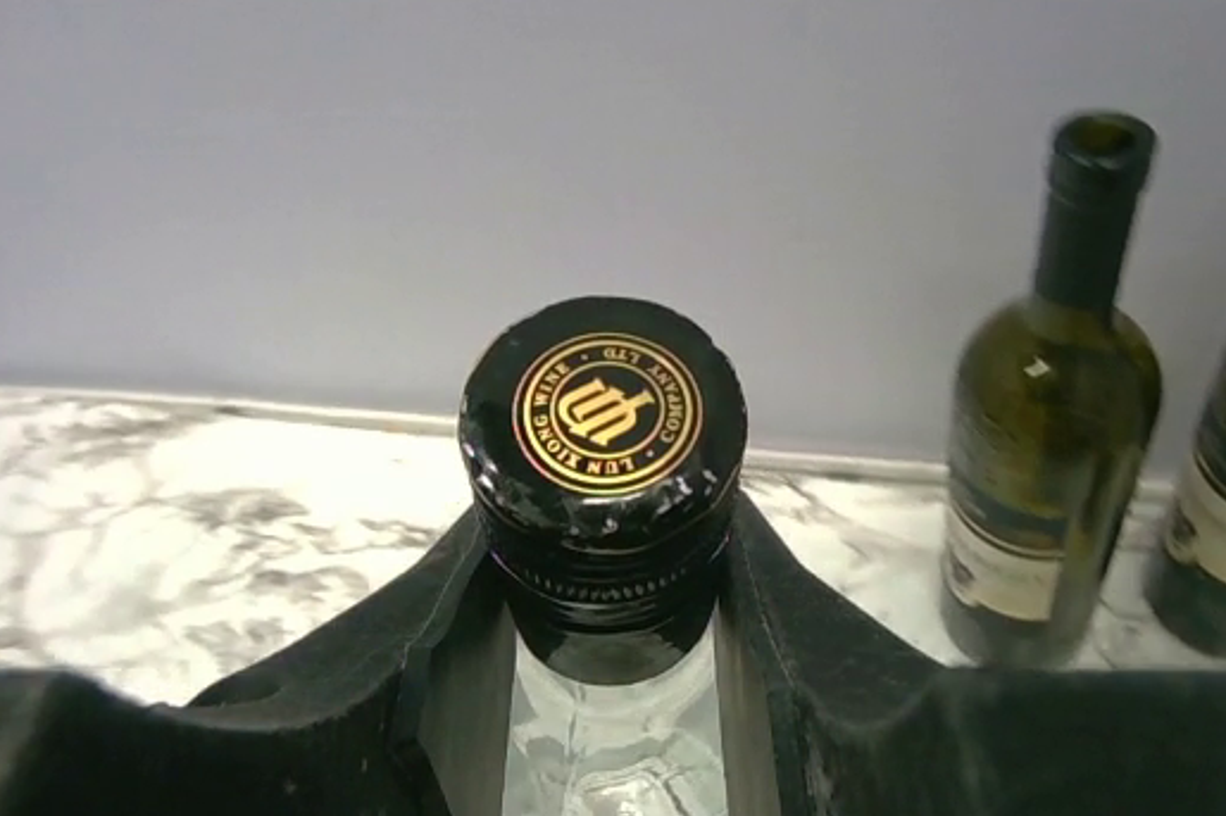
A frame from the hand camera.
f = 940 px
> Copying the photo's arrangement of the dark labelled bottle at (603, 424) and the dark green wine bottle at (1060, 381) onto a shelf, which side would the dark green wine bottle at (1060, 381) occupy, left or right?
Right.
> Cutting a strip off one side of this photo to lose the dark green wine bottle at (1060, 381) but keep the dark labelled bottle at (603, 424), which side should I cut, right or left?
Right.
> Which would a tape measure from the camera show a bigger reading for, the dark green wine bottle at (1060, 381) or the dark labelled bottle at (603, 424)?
The dark green wine bottle.
